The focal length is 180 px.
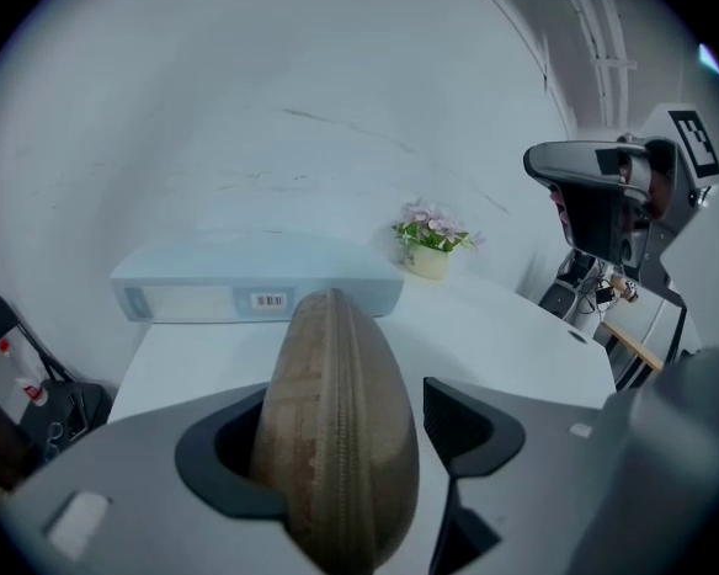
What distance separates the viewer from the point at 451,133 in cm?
43.3

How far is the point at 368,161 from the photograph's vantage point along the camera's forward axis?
1.248ft

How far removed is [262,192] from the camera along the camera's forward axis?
314 millimetres

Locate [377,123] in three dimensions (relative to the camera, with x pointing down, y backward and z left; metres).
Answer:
(-0.372, -0.345, -0.043)

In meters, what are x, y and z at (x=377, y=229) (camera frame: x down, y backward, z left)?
(-0.149, -0.468, -0.046)

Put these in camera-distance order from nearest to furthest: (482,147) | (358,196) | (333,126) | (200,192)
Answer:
(200,192)
(333,126)
(358,196)
(482,147)

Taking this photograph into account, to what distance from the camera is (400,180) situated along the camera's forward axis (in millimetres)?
435

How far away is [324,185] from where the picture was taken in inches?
14.30

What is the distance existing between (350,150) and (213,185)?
0.927 ft

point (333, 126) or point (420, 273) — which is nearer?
point (333, 126)

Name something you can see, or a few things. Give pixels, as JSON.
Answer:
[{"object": "case", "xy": [334, 378]}]

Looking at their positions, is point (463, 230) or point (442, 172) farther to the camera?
point (442, 172)

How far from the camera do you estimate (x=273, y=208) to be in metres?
0.34

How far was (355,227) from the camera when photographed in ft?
1.44

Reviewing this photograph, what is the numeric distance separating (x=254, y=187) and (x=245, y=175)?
0.03 meters

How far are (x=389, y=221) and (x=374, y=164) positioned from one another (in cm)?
14.5

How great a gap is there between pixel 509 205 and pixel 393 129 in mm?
715

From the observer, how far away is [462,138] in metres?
0.46
